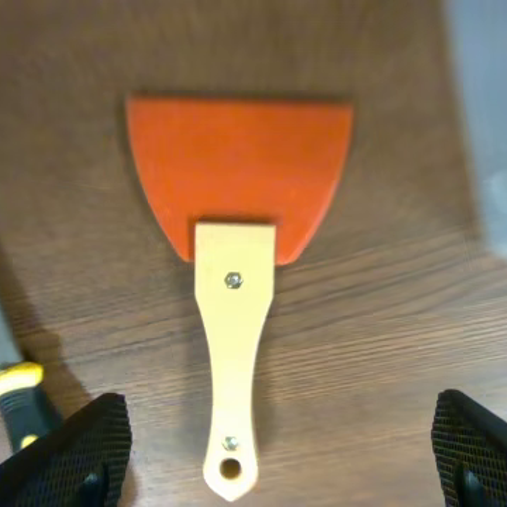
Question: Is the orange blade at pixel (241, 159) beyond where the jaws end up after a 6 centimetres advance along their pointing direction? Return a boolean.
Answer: True

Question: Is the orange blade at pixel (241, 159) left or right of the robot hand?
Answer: Left.

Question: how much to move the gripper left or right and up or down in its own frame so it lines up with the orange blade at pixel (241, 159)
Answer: Left: 1.8 centimetres; up: 2.2 centimetres.

